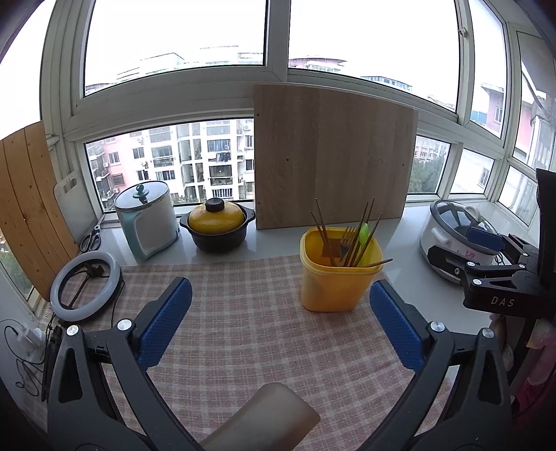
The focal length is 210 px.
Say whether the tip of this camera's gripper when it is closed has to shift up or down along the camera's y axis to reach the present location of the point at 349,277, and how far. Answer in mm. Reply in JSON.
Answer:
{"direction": "down", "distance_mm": 60}

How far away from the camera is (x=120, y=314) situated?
33.8 cm

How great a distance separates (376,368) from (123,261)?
0.658 m

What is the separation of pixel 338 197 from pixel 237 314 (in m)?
0.448

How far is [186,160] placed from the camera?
62.1 centimetres

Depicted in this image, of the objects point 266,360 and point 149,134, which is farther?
point 149,134

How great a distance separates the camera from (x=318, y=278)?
1.097 feet

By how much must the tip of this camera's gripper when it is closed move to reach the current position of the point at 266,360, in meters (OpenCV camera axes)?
(-0.021, 0.210, 0.181)

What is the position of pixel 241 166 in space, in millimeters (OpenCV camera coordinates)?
(-121, -173, 673)

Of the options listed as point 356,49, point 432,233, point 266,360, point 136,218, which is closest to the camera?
point 266,360

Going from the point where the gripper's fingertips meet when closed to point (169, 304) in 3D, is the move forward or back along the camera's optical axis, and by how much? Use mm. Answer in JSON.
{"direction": "back", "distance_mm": 46}

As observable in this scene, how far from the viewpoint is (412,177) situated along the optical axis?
831 millimetres

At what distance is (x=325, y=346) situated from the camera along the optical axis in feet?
1.103

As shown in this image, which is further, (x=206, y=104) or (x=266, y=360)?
(x=206, y=104)

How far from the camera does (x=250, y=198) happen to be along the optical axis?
0.739 metres

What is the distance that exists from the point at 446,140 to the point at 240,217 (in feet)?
3.137

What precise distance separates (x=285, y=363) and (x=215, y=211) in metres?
0.377

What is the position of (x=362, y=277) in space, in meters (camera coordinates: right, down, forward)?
(0.138, 0.096, 0.326)

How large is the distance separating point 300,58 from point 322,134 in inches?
10.40

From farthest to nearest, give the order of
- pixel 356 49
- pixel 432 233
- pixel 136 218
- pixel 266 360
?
pixel 356 49
pixel 432 233
pixel 136 218
pixel 266 360

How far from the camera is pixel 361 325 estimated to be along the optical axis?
0.369 metres

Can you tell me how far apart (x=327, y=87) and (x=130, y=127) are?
1.895ft

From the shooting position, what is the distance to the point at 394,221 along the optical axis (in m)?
0.699

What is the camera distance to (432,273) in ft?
1.572

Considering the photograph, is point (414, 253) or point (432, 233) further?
point (414, 253)

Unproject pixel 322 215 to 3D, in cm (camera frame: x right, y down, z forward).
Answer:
(13.5, -1.2, 66.0)

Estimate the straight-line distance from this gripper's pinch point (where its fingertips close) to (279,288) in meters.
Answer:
0.344
